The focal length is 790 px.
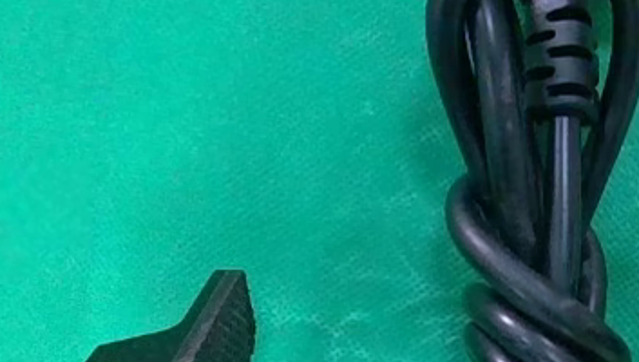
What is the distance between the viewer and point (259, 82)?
17.5cm

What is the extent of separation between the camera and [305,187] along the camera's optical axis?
6.78 inches

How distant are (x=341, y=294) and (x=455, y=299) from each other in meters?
0.03

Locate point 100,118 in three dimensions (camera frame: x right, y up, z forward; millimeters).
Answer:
(-46, 13, 184)

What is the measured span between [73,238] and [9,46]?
44 mm

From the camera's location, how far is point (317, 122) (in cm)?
17.2

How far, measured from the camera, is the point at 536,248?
13.6cm

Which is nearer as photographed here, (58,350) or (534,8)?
(534,8)

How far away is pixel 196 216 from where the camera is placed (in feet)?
0.58

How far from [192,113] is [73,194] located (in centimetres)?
3.3

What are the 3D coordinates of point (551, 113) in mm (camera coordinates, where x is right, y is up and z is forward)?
(40, 12, 133)

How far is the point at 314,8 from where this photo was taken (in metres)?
0.17

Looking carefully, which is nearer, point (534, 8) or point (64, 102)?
point (534, 8)

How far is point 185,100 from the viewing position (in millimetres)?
179

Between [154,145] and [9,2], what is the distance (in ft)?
0.15

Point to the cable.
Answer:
[542, 268]

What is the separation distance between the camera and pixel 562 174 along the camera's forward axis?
0.431 ft
